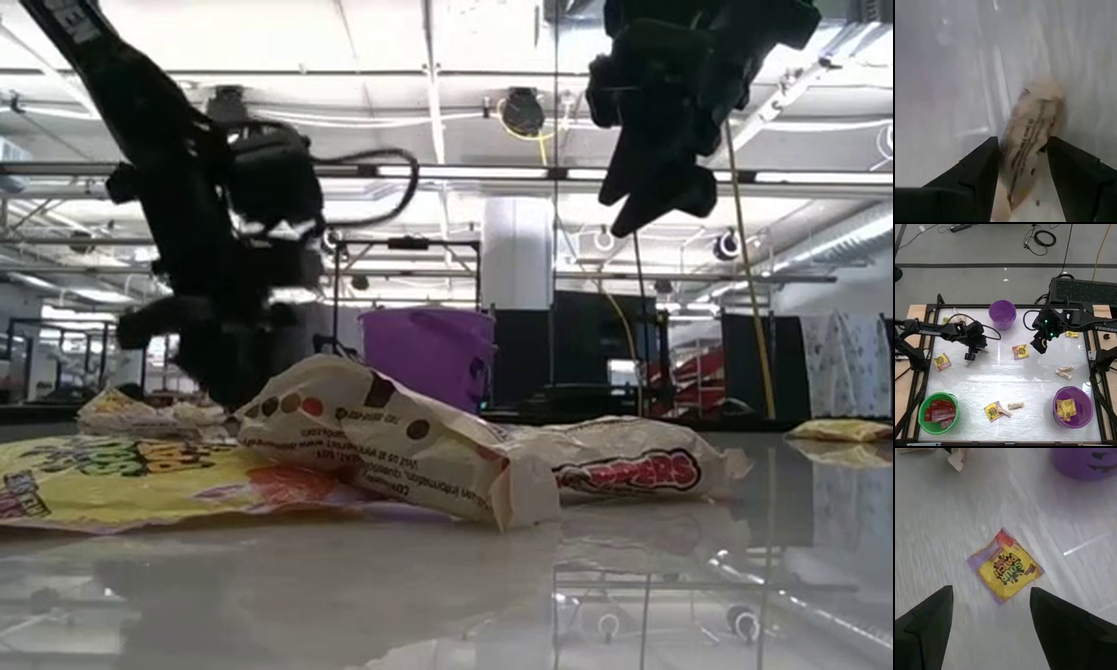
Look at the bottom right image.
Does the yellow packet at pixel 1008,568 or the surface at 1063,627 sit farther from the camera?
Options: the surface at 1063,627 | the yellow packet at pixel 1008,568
the yellow packet at pixel 1008,568
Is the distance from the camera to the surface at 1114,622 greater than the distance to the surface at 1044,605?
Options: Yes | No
Yes
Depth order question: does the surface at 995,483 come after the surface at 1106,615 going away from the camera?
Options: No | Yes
Yes
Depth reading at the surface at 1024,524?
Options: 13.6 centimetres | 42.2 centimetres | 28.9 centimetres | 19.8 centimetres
28.9 centimetres
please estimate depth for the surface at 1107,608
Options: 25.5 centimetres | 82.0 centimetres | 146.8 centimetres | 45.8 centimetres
25.5 centimetres
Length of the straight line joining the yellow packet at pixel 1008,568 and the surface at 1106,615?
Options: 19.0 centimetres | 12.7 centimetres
12.7 centimetres
